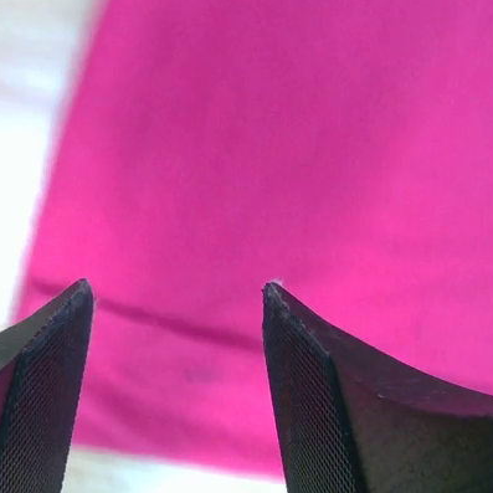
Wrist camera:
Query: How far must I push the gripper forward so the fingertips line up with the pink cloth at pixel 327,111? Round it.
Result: 14 centimeters along the approach axis.
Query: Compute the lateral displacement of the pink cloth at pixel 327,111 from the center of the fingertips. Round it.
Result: Close to 8 centimeters to the right.
